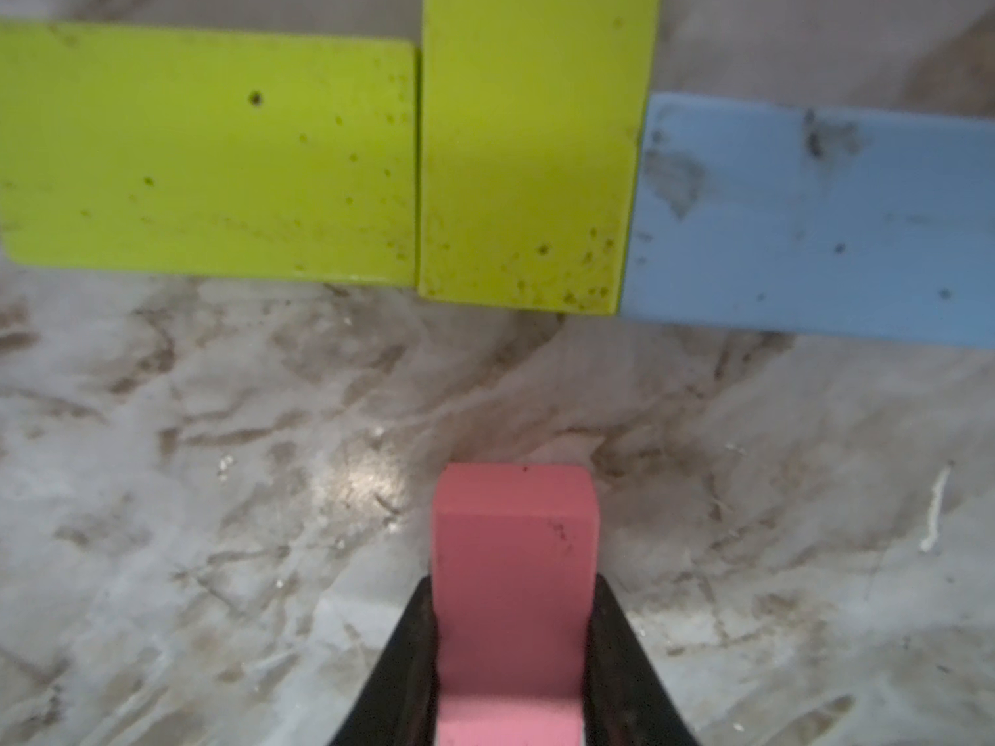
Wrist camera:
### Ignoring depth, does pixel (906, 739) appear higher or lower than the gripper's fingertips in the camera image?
lower

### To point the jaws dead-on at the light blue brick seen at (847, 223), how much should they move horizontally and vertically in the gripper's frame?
right: 4.6 centimetres and up: 7.5 centimetres

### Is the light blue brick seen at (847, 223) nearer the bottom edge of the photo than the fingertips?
no

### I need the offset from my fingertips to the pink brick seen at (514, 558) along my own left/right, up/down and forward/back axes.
left: 0.0 centimetres, up: 2.5 centimetres and back: 1.1 centimetres

